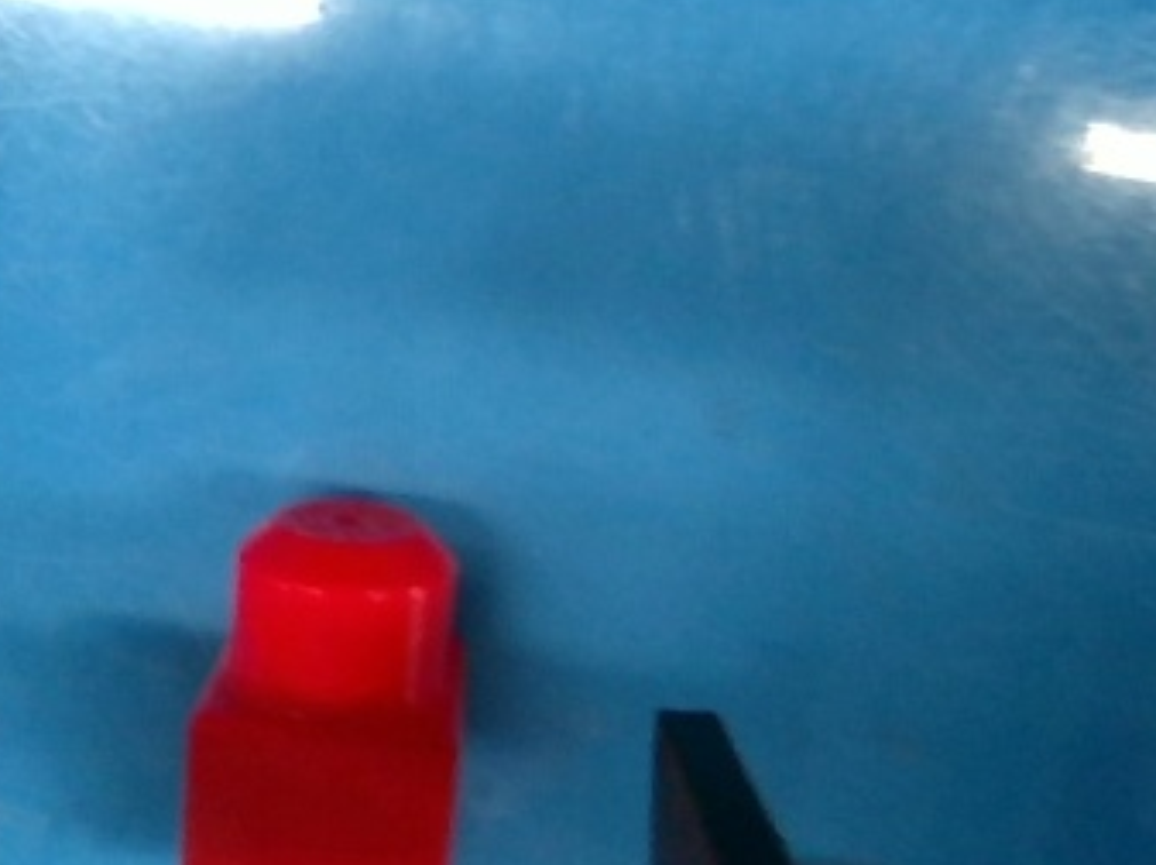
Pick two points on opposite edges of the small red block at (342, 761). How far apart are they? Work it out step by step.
Real span ≈ 3.1 cm
Edges: (186, 748), (456, 772)
Span in the image = sqrt((456 - 186)^2 + (772 - 748)^2) = 271 px
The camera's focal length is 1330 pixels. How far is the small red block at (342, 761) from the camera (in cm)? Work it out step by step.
Depth = focal length * real span / span in the image = 1330 * 3.1 / 271 = 15.2 cm
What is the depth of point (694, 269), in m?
0.170
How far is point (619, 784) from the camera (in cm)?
18.3
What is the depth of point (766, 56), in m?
0.165
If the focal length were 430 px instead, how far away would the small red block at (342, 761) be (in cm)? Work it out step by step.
Depth = focal length * real span / span in the image = 430 * 3.1 / 271 = 4.9 cm
